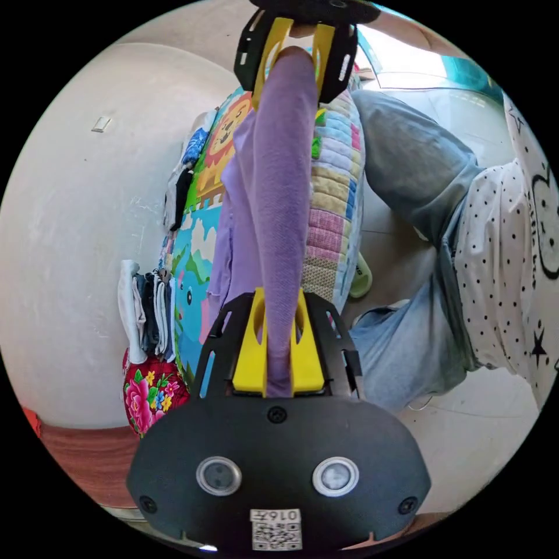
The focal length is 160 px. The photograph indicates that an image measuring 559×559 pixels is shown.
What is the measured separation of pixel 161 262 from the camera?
0.960 meters

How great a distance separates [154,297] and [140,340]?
0.238 m

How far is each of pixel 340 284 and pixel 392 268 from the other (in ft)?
1.912

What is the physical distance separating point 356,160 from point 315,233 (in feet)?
0.639

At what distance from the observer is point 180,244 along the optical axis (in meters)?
0.678

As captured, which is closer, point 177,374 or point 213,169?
point 213,169

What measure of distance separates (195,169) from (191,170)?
0.029m

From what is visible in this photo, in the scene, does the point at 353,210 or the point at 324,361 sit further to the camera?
the point at 353,210

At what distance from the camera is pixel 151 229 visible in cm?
86.8

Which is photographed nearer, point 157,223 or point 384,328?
point 384,328

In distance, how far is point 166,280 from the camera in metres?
0.669

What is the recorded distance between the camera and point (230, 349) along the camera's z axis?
7.4 cm

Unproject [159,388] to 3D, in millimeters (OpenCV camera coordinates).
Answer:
(-600, 502, 573)

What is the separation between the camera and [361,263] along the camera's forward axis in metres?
0.619

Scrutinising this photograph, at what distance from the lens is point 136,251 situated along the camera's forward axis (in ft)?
2.706

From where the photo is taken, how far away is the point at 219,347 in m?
0.074

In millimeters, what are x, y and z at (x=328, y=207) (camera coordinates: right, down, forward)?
(84, -143, 272)

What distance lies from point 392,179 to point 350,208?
214 mm

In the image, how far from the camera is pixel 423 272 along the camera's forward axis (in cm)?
60.5

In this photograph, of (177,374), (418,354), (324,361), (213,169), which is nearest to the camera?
(324,361)

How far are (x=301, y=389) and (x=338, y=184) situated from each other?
1.076 feet

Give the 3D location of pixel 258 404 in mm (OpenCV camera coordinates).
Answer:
(-8, 42, 48)

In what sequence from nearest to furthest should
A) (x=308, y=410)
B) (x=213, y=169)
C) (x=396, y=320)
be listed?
(x=308, y=410)
(x=396, y=320)
(x=213, y=169)
